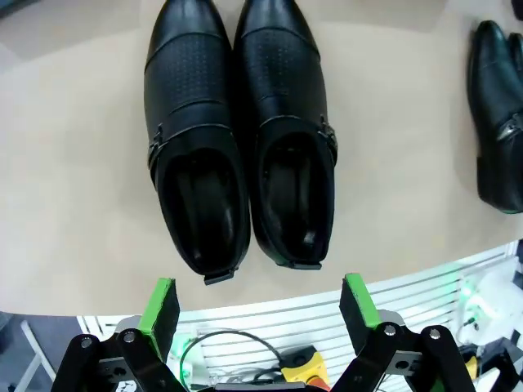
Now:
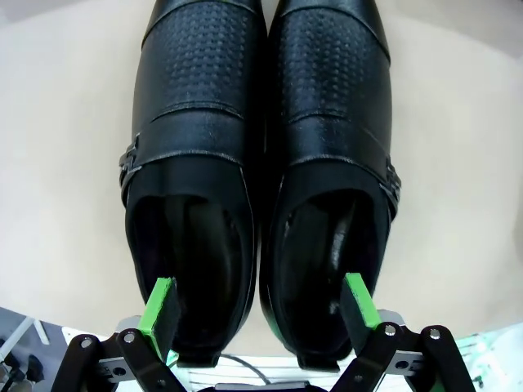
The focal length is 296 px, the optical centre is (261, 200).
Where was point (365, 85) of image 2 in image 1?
[301, 74]
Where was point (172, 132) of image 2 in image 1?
[185, 117]
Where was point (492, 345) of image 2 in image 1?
[476, 287]
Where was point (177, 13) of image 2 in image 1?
[171, 44]
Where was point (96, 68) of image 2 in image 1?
[106, 90]
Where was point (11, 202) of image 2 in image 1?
[38, 209]
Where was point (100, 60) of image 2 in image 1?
[109, 83]
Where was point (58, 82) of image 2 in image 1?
[75, 103]
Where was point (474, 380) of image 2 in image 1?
[467, 323]
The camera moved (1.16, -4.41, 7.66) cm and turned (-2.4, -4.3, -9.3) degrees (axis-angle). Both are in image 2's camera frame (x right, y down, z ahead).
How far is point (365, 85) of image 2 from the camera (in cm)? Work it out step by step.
In image 1: (301, 74)
Lens distortion: too large to triangulate
Depth ≈ 14.4 cm
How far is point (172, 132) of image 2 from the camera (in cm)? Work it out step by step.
In image 1: (185, 117)
Lens distortion: small
With the camera's turn undone = (185, 117) rotated by (2.4, 4.3, 9.3) degrees = (223, 95)
Shift in x = 223 - 172 = 51 px
Pixels from centre = 223 - 261 = -38 px
Depth = (focal length * move right - pixels from centre * move ahead) / shift = (296 * 1.16 - (-38) * 7.66) / 51 = (343.36 - (-291.08)) / 51 = 634.44 / 51 = 12.4 cm
